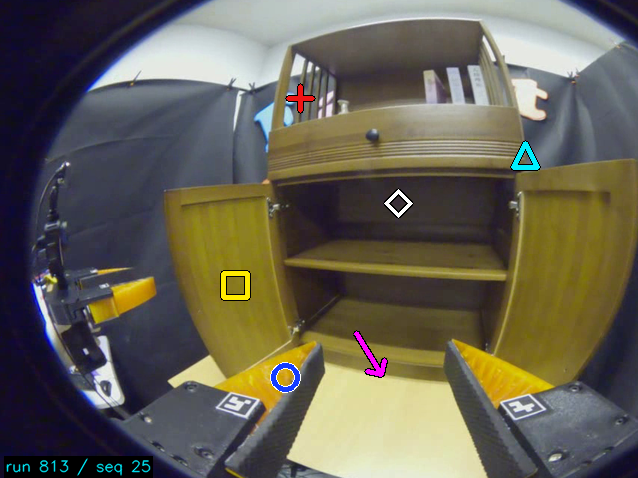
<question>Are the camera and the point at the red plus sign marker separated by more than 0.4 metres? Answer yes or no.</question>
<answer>Yes.</answer>
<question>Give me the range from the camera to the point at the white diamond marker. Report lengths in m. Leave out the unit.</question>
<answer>0.802</answer>
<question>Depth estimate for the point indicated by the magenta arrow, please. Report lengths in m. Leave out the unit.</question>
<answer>0.570</answer>
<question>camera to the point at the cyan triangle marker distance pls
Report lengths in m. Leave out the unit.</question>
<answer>0.287</answer>
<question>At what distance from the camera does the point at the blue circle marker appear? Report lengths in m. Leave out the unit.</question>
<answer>0.103</answer>
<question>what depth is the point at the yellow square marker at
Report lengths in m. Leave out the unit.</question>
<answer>0.512</answer>
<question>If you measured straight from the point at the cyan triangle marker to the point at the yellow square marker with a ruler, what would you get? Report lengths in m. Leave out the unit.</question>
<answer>0.663</answer>
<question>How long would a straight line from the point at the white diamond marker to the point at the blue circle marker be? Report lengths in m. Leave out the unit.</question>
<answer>0.792</answer>
